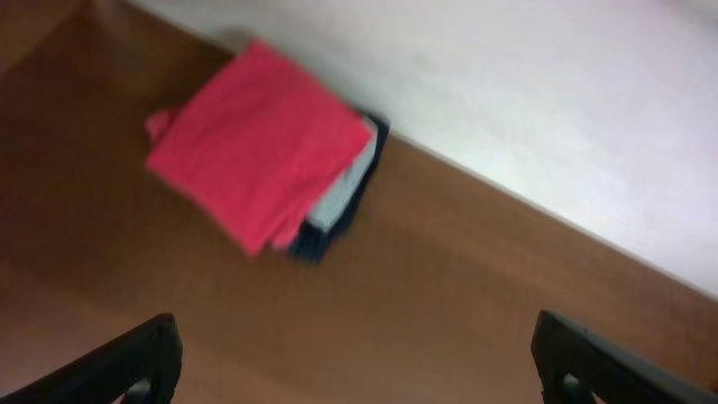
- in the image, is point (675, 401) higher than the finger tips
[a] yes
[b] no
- b
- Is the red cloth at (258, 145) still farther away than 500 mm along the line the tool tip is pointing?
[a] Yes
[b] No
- b
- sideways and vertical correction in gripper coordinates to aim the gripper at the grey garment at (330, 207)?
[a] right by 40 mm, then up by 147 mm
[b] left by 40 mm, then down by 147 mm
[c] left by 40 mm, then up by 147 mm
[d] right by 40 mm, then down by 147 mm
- b
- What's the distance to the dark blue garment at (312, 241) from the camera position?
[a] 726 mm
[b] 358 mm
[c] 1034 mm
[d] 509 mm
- d
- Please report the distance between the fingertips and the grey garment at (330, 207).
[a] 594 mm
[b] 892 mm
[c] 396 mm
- c
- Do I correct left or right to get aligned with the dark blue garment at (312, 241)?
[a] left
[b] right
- a
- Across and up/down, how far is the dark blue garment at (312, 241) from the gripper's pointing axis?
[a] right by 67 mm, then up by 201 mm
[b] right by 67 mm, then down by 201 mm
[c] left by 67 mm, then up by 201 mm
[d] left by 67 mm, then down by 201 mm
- d
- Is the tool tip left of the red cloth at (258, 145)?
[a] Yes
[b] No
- b
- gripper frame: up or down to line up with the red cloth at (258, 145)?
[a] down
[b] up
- a
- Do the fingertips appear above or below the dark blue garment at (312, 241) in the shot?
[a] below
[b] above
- a
